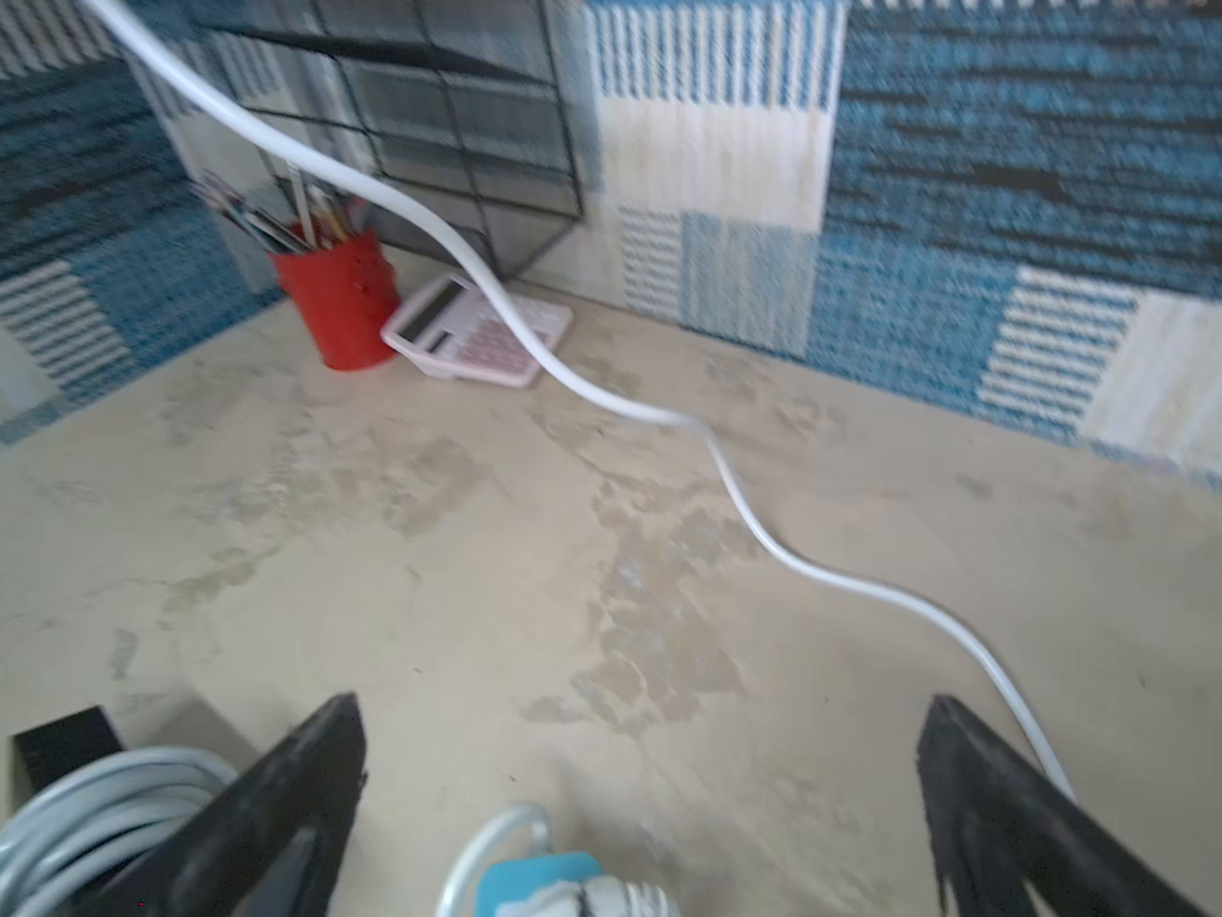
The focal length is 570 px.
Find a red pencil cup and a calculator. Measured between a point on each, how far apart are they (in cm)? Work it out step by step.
Red pencil cup: pixel (340, 287), depth ≈ 51.4 cm
Calculator: pixel (447, 330), depth ≈ 54.9 cm
Offset across the image ≈ 8.9 cm
Depth offset = 54.9 − 51.4 = 3.5 cm
Distance = √(offset across the image² + depth offset²) = √(8.9² + 3.5²) = 9.6 cm
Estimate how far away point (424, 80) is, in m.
0.59
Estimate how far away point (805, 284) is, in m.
0.49
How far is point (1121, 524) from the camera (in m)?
0.36
